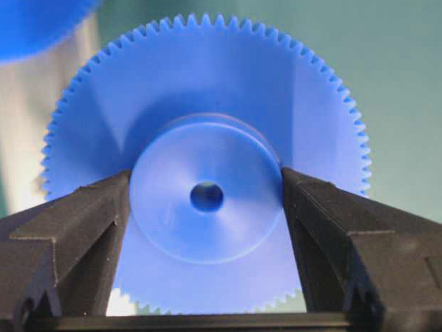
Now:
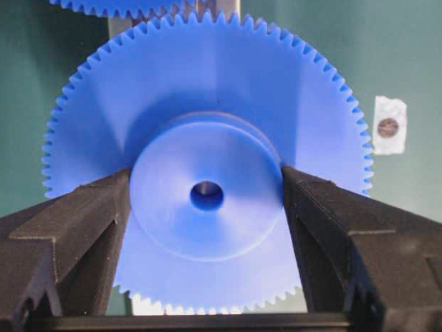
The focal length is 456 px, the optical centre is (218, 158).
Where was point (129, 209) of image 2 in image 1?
moved
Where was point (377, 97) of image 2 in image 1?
hidden
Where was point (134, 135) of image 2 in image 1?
moved
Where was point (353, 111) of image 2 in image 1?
moved
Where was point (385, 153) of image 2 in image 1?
hidden
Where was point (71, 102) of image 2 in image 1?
moved
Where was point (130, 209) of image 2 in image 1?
moved
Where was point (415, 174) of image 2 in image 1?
hidden
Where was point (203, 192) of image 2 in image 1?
moved
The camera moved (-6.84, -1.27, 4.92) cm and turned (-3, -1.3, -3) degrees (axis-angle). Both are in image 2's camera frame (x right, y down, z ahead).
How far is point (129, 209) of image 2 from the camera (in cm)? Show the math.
Match in image 1: it moved, so can't triangulate
Depth by eye ≈ 16.3 cm
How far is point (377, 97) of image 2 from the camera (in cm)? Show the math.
Match in image 1: hidden, so can't triangulate
Depth by eye ≈ 24.2 cm
